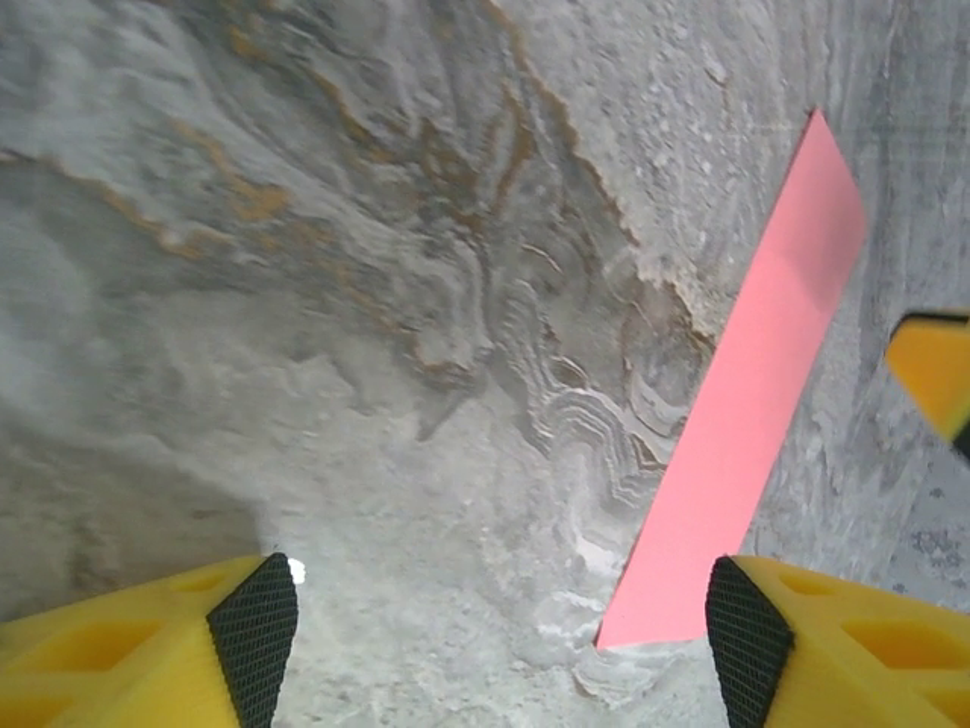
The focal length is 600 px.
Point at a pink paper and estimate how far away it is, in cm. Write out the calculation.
Pixel: (702, 511)
Edge pixels: (647, 642), (844, 164)
Apparent size = sqrt((844 - 647)**2 + (642 - 164)**2) = 517 px
Real size ~ 19.6 cm
Distance = focal length * real size / apparent size = 600 * 19.6 / 517 = 22.7 cm
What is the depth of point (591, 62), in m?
0.116
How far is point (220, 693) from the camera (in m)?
0.071
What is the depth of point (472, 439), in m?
0.122
